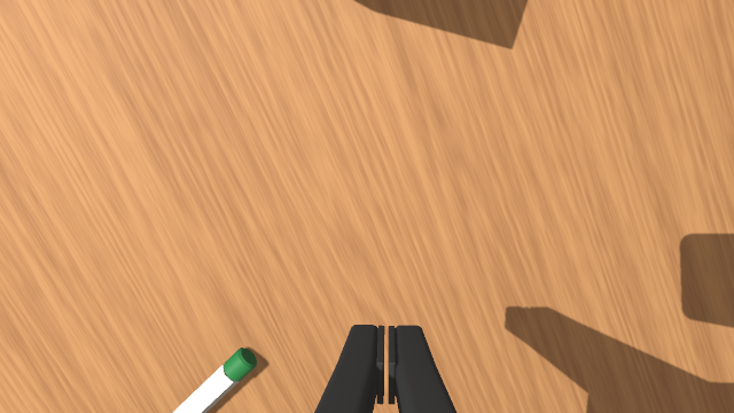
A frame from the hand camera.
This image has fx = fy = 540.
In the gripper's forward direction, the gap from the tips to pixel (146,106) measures 9.0cm.
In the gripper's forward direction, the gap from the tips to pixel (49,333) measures 9.0cm.
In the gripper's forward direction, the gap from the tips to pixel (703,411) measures 8.9cm.
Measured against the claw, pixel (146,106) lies left.
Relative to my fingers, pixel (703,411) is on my right.
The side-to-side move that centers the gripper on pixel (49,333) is 14.8cm left.
